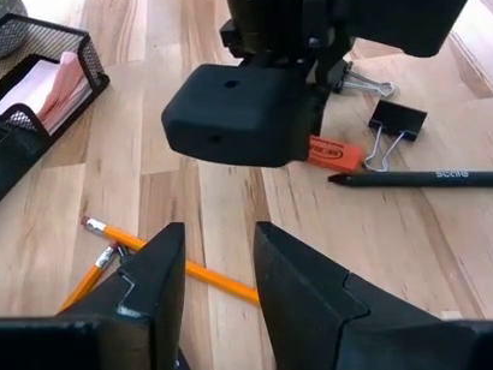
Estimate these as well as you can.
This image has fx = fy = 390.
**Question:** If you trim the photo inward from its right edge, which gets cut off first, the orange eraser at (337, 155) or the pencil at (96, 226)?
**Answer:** the orange eraser

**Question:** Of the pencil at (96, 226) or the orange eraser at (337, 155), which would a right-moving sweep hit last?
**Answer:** the orange eraser

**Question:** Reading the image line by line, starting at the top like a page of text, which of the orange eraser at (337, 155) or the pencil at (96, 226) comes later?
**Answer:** the pencil

